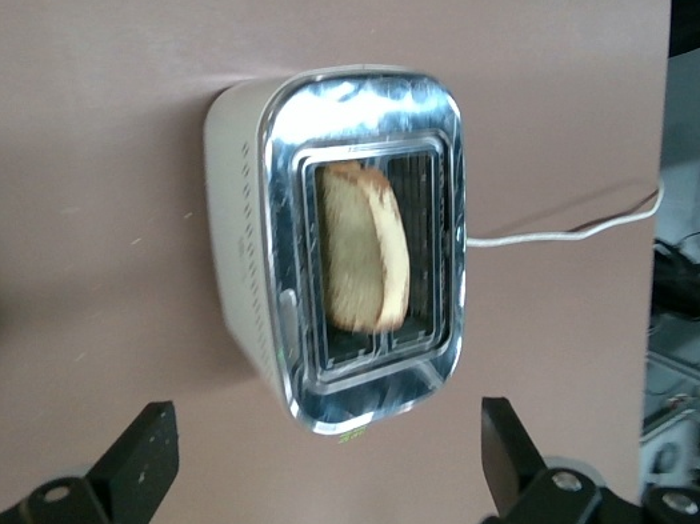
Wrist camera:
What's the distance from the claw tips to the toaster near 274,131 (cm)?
18.1 centimeters

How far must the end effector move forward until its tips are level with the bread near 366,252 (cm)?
14.7 centimeters

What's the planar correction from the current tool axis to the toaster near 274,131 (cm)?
4.0 centimeters to the left and 9.5 centimeters up

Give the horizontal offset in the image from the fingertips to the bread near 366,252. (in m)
0.013 meters to the right

